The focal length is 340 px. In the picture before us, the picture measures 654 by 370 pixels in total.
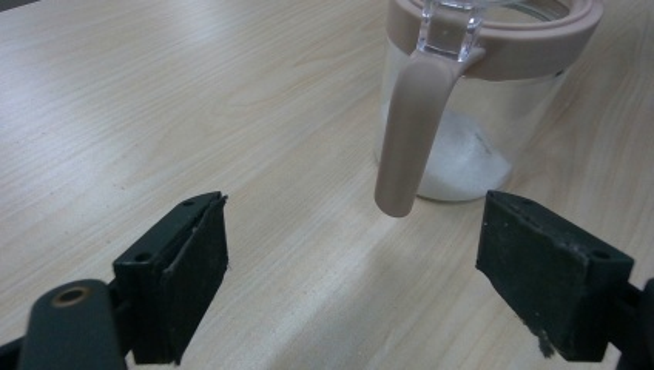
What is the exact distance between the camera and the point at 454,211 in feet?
0.590

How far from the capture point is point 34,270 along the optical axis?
6.36 inches

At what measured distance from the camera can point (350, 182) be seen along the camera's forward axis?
7.66 inches

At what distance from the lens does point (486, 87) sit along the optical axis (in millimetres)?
127

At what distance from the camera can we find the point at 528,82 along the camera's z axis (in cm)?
12.6

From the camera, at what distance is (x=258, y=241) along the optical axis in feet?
0.560

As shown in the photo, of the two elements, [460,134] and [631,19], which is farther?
[631,19]

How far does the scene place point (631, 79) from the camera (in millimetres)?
257

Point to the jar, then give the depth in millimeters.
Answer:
[477,131], 146 millimeters

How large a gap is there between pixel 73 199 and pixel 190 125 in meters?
0.082

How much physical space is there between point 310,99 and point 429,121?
149 mm

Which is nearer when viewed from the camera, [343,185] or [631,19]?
[343,185]

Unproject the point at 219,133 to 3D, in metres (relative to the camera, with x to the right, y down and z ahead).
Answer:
(-0.072, -0.035, 0.224)

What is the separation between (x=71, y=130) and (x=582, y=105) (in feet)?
1.175

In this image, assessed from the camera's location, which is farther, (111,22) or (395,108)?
(111,22)

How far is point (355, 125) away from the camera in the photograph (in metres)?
0.226

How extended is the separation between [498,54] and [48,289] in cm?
21.3

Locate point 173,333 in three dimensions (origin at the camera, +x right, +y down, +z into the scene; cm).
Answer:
(-3.1, 3.0, 6.8)
